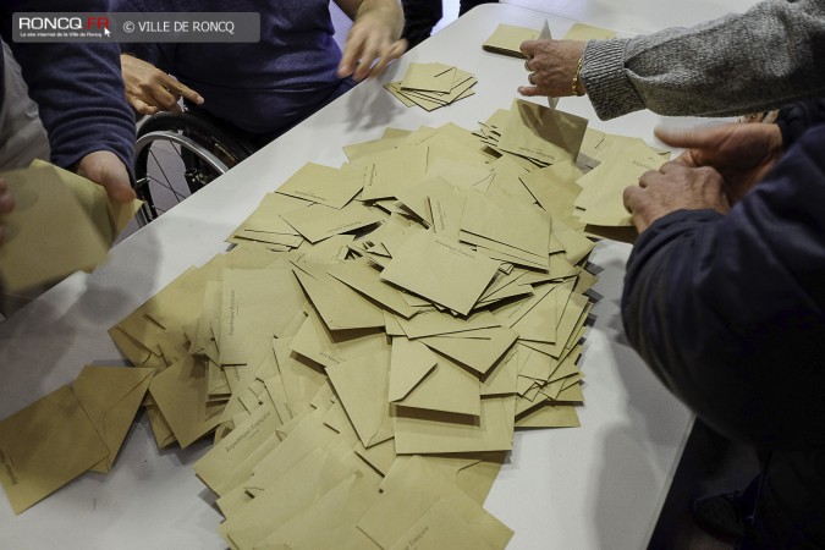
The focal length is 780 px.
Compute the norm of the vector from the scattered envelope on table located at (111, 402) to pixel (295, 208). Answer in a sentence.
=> It's about 342 millimeters.
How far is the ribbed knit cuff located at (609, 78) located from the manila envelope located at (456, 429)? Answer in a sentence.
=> My estimate is 515 millimeters.
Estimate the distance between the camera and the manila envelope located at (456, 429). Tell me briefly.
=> Maybe 784 millimeters.
